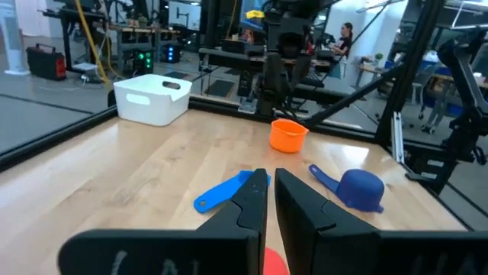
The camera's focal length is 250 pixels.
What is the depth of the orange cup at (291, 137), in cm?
57.1
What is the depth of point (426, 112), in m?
4.845
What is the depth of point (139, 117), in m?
0.586
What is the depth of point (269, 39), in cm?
50.1
